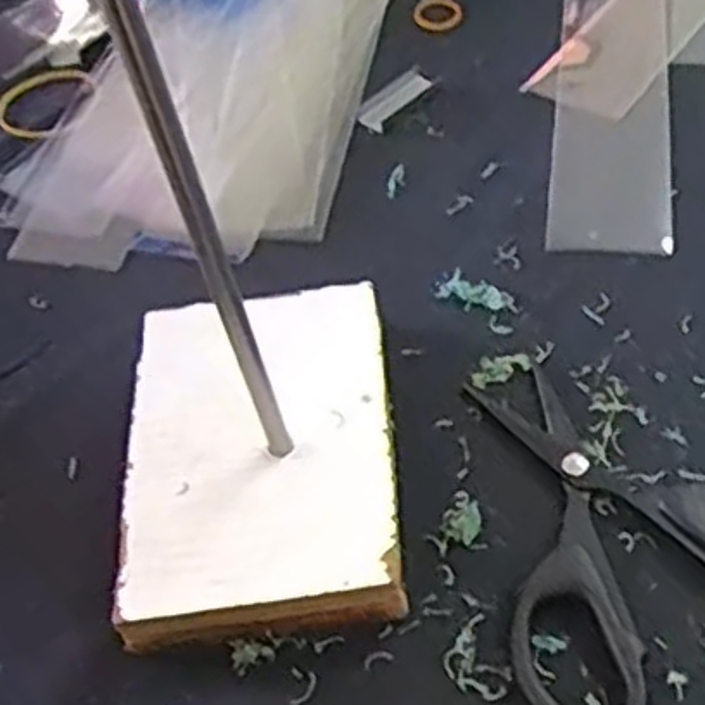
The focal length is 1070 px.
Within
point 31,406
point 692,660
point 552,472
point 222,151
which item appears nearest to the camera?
point 692,660

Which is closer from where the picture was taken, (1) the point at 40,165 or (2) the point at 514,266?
(2) the point at 514,266

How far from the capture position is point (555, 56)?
1.354ft

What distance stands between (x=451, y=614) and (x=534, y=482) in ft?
0.145

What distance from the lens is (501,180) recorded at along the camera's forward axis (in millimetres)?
369

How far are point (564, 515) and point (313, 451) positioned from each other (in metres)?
0.068

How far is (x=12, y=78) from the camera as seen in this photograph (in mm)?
423

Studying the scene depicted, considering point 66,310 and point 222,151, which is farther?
point 222,151

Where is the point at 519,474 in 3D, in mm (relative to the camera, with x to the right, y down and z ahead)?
(46, 33, 290)

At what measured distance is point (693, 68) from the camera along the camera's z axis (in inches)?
15.78

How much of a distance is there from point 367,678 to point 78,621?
76mm

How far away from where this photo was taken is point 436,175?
37.3cm

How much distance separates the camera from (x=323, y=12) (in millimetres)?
437

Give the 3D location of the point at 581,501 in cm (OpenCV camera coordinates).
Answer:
(6.1, 4.0, 28.1)

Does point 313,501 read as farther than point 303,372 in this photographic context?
No

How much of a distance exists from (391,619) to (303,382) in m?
0.069

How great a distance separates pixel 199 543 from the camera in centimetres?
27.0

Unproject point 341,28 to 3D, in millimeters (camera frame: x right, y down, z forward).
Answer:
(-4, -129, 430)

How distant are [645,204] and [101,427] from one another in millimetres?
189

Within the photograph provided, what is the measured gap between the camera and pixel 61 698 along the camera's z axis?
0.873 feet

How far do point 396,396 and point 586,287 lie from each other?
2.90 inches

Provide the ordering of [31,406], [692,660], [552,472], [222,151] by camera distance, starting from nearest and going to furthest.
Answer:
[692,660], [552,472], [31,406], [222,151]

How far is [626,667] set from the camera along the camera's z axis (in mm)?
244
